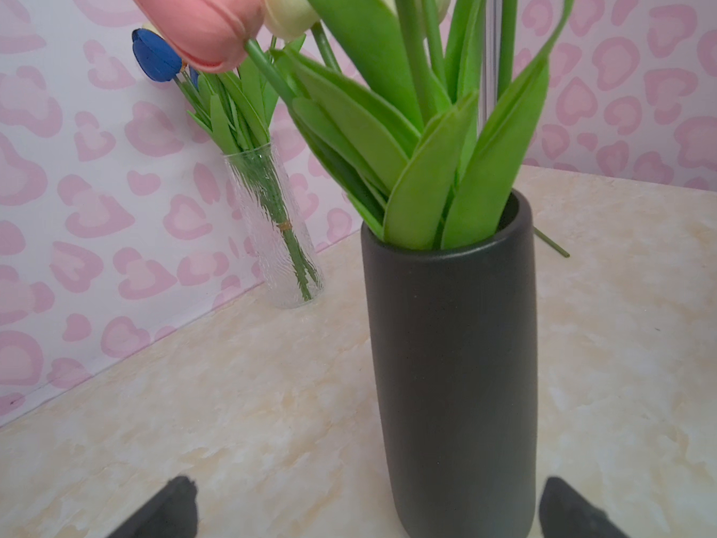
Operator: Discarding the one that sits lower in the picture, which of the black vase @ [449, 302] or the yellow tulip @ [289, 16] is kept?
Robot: The yellow tulip
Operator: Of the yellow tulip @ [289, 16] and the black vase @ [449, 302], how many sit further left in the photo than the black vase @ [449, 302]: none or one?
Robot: One
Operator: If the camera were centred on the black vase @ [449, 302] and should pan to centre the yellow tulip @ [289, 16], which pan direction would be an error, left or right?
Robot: Right
